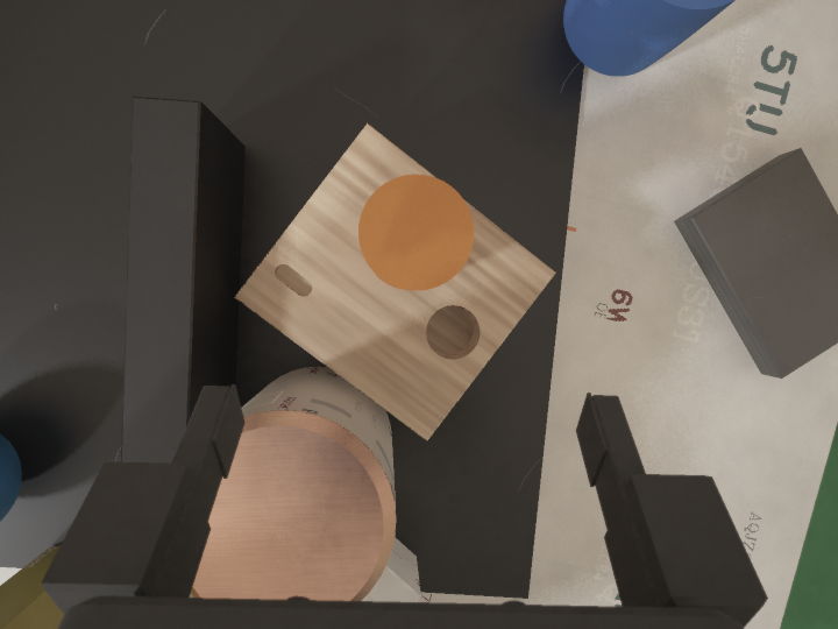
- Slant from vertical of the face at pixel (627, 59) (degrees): 2
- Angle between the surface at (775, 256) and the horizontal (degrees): 0
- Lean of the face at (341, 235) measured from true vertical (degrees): 90
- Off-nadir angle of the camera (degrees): 4
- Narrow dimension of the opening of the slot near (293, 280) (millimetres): 7
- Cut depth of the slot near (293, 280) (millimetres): 4
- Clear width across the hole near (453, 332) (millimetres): 23
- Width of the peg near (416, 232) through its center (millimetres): 38
